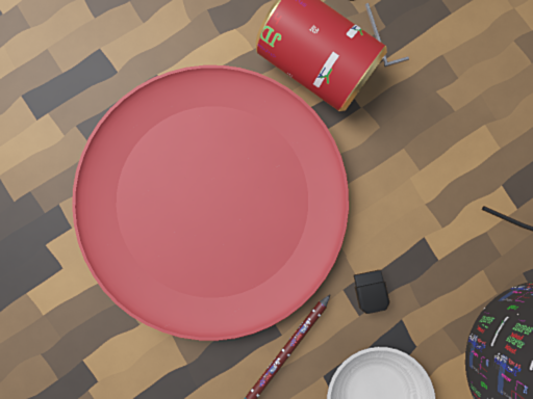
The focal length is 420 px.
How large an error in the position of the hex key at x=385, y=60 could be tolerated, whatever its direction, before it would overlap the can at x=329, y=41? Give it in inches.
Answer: About 0.8 inches.
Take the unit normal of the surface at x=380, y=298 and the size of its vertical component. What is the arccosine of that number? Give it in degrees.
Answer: About 1°.
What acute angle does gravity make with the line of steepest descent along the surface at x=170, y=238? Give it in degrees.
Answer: About 90°.
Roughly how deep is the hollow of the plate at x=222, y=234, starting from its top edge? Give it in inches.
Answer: About 0.6 inches.
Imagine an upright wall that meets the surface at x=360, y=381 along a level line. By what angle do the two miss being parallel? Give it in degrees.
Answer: About 90°.
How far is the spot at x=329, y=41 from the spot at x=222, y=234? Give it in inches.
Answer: About 8.4 inches.
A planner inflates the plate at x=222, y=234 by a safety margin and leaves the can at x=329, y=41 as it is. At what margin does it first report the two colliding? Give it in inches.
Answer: About 0.4 inches.
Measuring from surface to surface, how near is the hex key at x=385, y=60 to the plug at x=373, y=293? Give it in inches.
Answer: About 8.5 inches.
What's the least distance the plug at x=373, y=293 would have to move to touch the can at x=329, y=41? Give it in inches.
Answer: About 6.5 inches.
